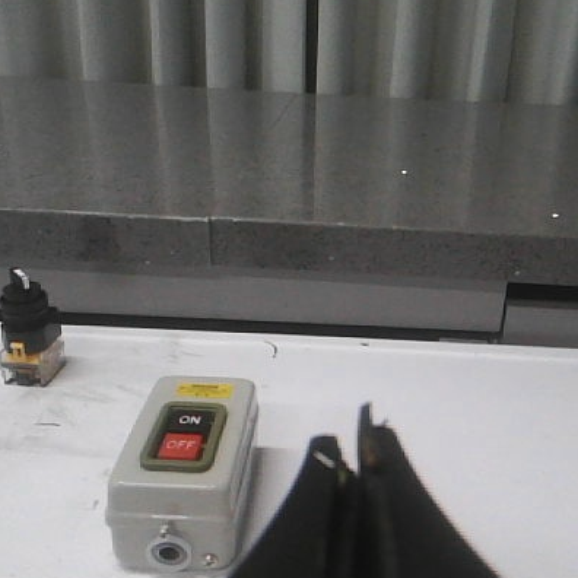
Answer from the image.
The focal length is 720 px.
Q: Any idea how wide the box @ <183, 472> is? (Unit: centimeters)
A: approx. 6.6 cm
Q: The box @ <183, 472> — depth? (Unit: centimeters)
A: approx. 32.5 cm
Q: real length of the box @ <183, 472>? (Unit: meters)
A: approx. 0.105 m
